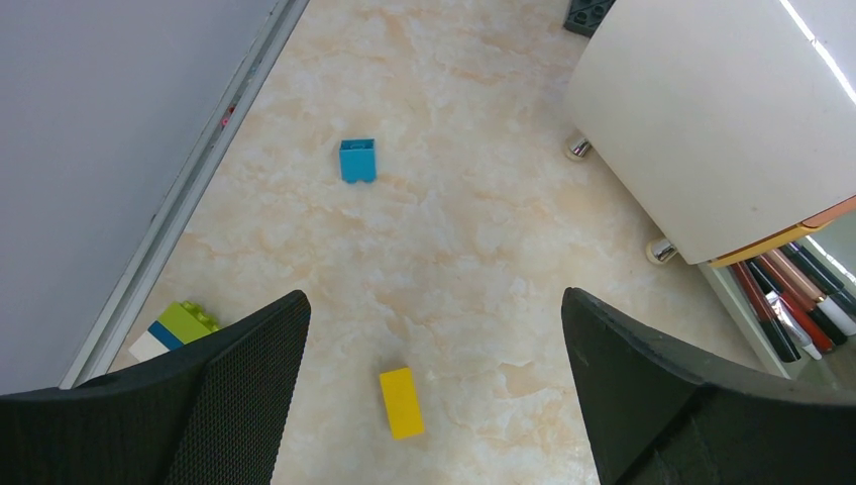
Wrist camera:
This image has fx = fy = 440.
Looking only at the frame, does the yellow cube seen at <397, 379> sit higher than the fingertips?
No.
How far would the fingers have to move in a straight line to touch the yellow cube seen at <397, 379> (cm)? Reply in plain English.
From the end effector fingertips to the yellow cube seen at <397, 379> it is 21.3 cm.
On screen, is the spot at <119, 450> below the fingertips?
Yes.
